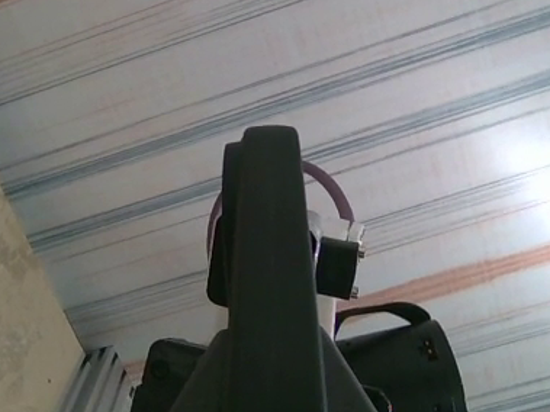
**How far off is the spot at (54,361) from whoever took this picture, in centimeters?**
64.4 cm.

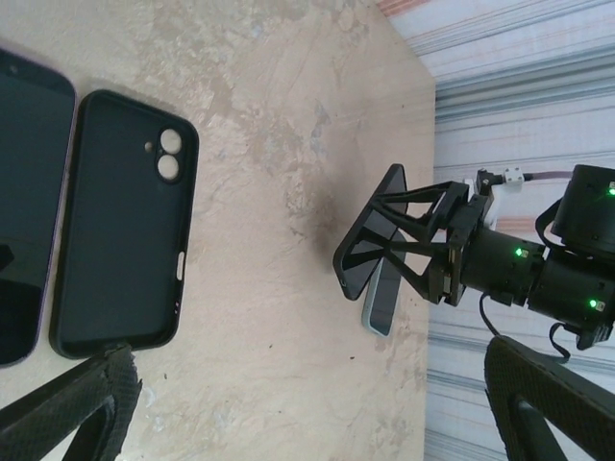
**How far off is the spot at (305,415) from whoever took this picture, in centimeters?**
37.7 cm.

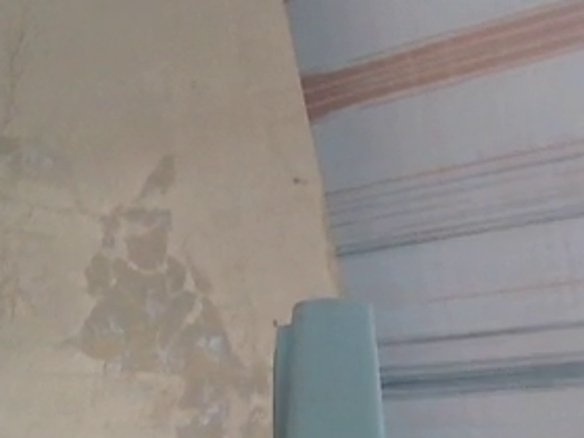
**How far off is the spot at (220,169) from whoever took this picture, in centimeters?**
45.2 cm.

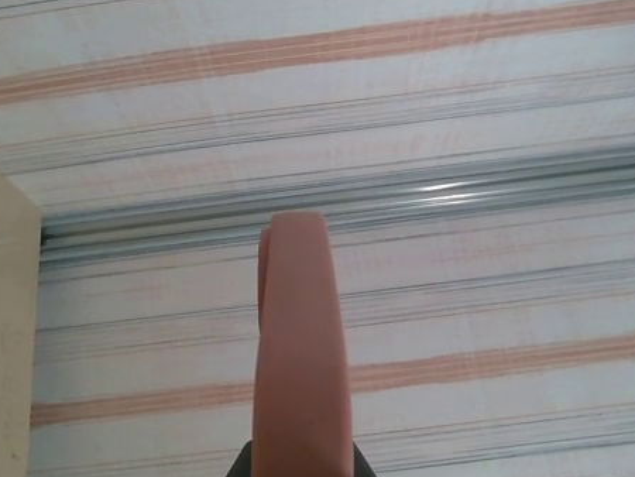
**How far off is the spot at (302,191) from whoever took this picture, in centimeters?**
79.8 cm.

